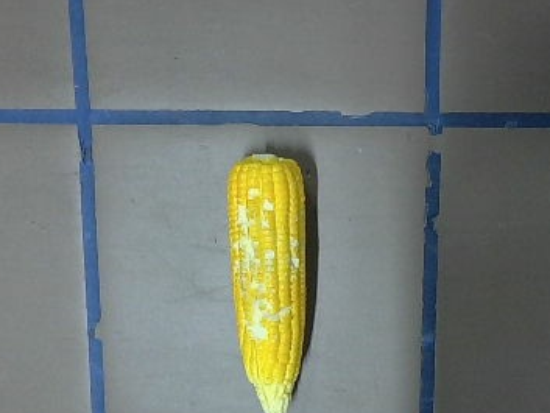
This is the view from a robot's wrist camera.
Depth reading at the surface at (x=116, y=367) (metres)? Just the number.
0.54

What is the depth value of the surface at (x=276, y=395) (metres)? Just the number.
0.50

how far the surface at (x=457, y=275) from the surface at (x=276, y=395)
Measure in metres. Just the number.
0.15

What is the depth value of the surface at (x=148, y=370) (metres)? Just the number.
0.54

